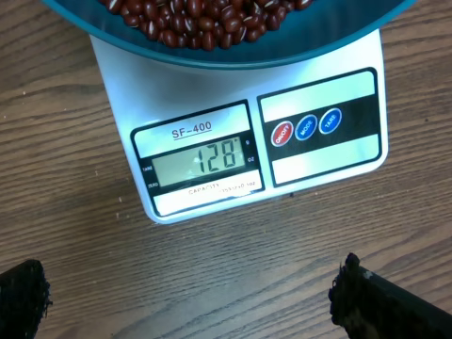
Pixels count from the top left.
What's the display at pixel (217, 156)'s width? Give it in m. 0.017 metres
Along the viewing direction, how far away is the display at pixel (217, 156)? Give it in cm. 17.9 centimetres
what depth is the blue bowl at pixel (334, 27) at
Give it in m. 0.102 metres
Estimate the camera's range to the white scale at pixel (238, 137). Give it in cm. 17.6 centimetres
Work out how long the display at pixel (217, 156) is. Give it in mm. 52 millimetres
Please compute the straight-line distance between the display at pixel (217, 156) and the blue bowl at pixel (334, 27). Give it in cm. 9.4 centimetres
